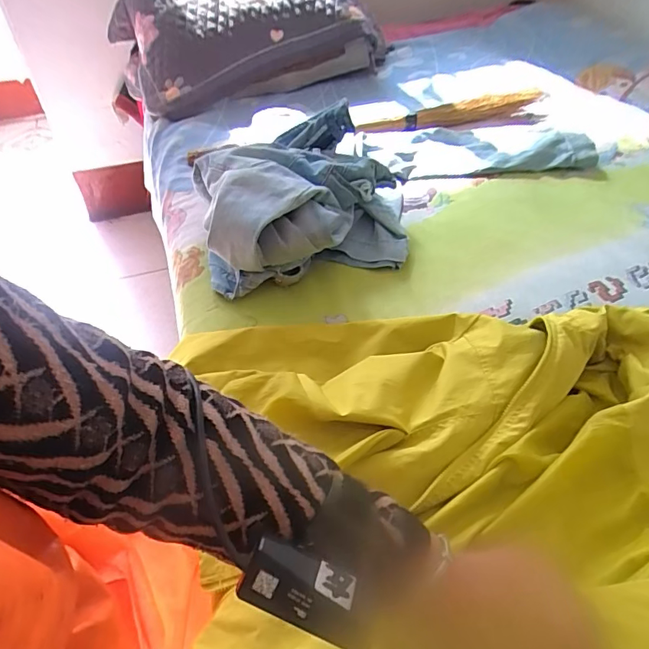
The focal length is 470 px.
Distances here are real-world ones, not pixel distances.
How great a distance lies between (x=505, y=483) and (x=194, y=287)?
1.646 ft

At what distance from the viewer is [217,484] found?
25.4 centimetres

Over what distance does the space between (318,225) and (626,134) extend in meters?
0.800

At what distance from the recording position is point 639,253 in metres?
0.766

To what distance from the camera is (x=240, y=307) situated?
0.688 meters

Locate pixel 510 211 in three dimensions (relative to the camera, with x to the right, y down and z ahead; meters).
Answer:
(0.328, -0.199, 0.863)

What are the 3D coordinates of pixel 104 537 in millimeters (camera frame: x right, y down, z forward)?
(-206, 200, 422)

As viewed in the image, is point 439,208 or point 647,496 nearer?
point 647,496

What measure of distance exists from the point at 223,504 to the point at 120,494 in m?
0.055

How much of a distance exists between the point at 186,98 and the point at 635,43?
46.23 inches

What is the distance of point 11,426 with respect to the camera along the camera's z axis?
19.2 cm

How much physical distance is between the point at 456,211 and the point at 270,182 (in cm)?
38.0

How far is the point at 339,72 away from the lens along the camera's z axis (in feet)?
4.025

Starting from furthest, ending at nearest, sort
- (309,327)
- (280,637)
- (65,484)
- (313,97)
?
1. (313,97)
2. (309,327)
3. (280,637)
4. (65,484)

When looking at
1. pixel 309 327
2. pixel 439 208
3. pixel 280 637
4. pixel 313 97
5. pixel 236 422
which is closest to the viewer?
pixel 236 422

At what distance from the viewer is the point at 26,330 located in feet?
0.660

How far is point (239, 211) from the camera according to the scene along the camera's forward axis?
609 mm

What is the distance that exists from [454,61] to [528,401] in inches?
46.24

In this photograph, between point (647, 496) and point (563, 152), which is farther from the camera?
point (563, 152)

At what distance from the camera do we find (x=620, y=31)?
1.298 meters

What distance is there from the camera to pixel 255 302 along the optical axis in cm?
70.1

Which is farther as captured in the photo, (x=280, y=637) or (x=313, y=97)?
(x=313, y=97)

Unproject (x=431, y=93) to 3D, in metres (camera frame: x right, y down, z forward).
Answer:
(0.257, -0.558, 1.173)
